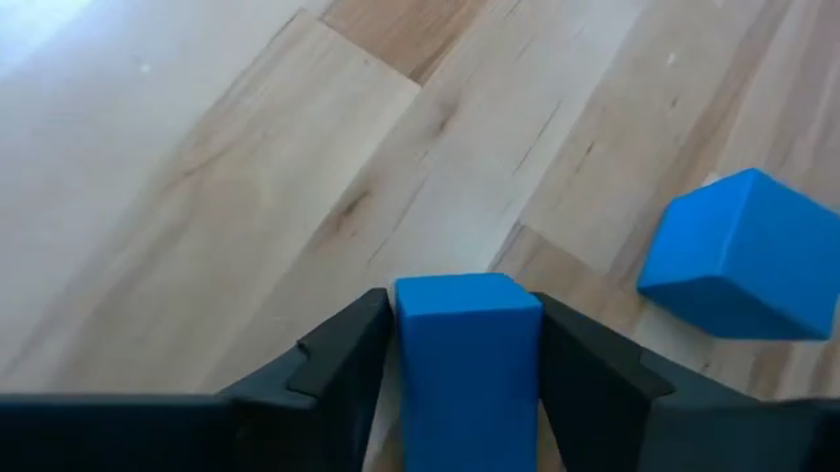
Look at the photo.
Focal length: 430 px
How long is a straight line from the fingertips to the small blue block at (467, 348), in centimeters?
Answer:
Roughly 2.2 cm
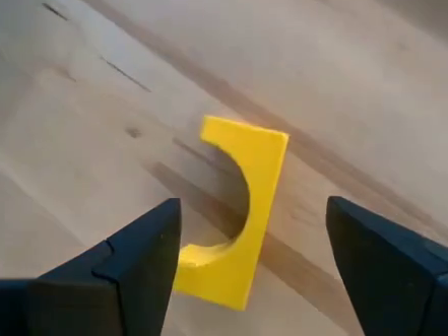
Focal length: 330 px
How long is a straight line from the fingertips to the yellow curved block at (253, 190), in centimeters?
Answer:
Roughly 0.7 cm
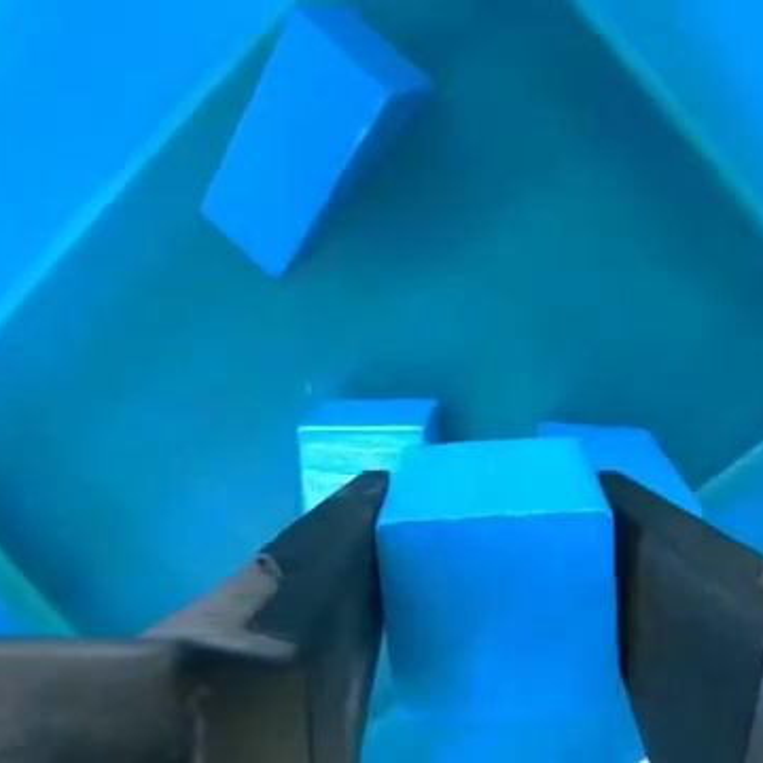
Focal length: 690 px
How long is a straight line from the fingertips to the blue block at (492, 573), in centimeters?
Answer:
Roughly 2.6 cm
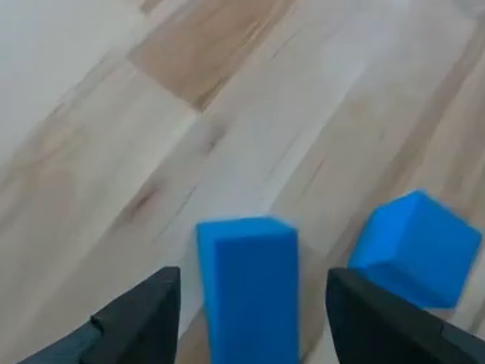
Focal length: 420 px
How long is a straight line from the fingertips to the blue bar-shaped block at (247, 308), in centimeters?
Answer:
Roughly 3.3 cm
